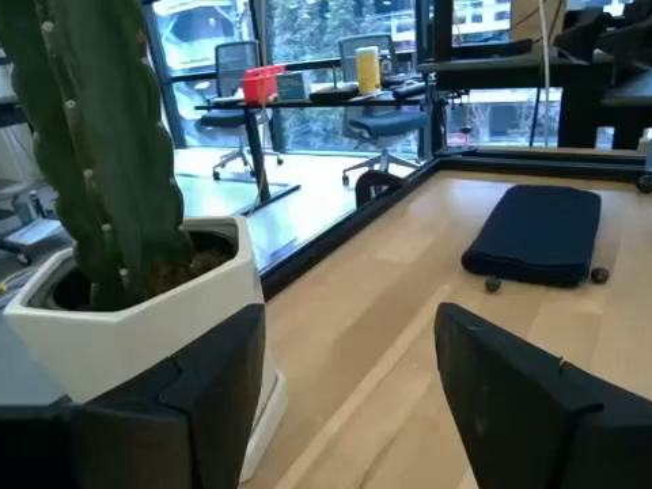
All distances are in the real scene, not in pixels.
| the spot at pixel (635, 84) to the spot at pixel (550, 438) straight line | 46.1 inches |
| depth reading for the spot at pixel (550, 438) | 2.5 inches |
| farther target (the spot at pixel (326, 189), the spot at pixel (230, 413)) | the spot at pixel (326, 189) |
| farther one between the spot at pixel (280, 222) and the spot at pixel (69, 352) | the spot at pixel (280, 222) |
